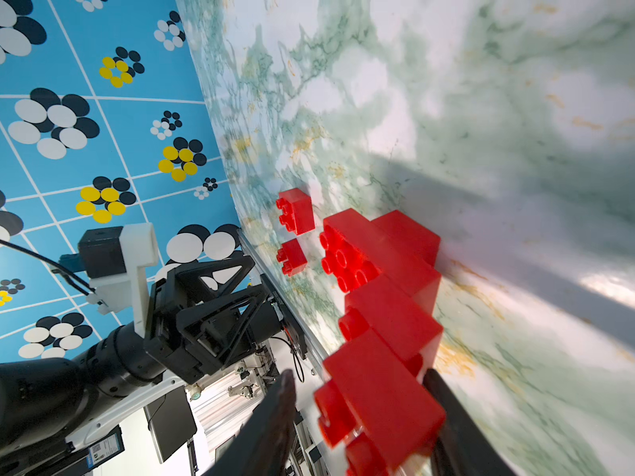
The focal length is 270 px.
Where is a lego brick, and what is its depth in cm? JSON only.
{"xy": [293, 202], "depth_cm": 23.0}
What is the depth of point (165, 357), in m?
0.235
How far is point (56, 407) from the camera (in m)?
0.210
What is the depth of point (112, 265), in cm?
21.9
